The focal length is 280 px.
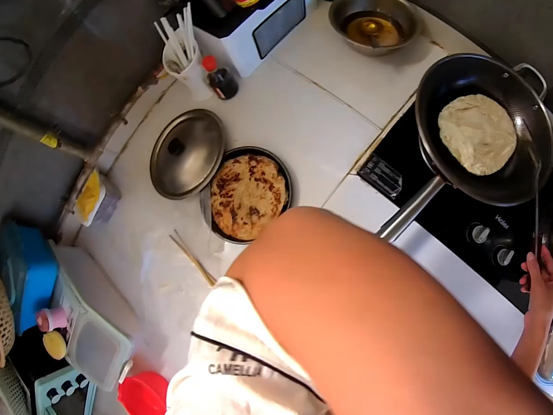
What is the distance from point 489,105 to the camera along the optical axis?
1.568 feet

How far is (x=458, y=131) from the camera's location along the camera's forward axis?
496 millimetres

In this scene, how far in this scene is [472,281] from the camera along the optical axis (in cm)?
46.5

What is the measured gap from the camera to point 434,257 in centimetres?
48.6

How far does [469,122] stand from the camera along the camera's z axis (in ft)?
1.611

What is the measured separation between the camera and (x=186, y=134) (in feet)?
2.140

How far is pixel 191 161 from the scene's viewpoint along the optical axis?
63.3 centimetres

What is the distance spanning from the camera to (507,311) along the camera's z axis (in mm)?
437

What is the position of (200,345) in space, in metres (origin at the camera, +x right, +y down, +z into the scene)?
(-0.042, 0.067, 0.126)

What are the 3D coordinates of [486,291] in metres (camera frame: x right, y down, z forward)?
(0.446, 0.186, 0.466)

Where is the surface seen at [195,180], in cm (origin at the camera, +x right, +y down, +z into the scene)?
(-19.0, -6.1, 63.2)

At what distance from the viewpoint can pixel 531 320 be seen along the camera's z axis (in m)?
0.248
